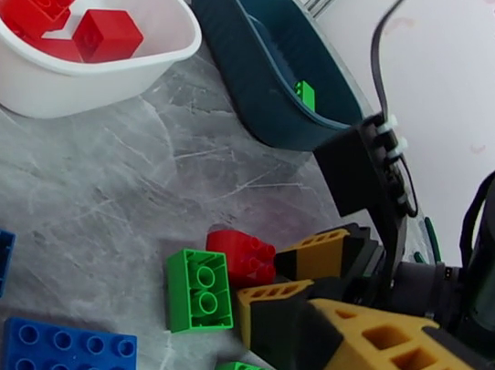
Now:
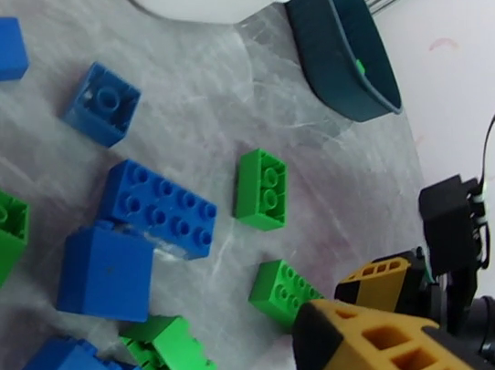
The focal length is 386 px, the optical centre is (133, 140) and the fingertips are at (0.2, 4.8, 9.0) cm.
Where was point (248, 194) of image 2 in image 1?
[180, 304]
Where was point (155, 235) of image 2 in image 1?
out of view
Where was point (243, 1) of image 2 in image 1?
[137, 75]
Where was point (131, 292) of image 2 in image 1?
out of view
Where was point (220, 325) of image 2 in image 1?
out of view
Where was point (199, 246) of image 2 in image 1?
out of view
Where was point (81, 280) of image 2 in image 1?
out of view
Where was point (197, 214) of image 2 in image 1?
[111, 353]
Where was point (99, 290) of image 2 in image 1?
out of view
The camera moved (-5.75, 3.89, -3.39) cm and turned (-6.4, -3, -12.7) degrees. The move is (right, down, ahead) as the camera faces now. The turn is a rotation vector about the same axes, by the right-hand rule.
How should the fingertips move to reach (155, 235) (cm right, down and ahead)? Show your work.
Same point in image 1: out of view, so can't triangulate
Estimated depth ≈ 18.9 cm
Right of the camera ≈ 1.1 cm
Down from the camera ≈ 4.8 cm
From the fingertips = (right, down, depth) - fingertips = (1.1, 4.8, 18.9) - (0.2, 4.8, 9.0) = (0.9, 0.0, 9.9) cm
Is that point where the fingertips would close? no
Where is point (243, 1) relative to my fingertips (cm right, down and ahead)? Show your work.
Same point in image 1: (137, 75)
Lens distortion: too large to triangulate
Estimated depth ≈ 25.6 cm
Right of the camera ≈ 8.0 cm
Down from the camera ≈ -10.0 cm
From the fingertips = (right, down, depth) - fingertips = (8.0, -10.0, 25.6) - (0.2, 4.8, 9.0) = (7.8, -14.8, 16.6) cm
Is that point where the fingertips would close? no
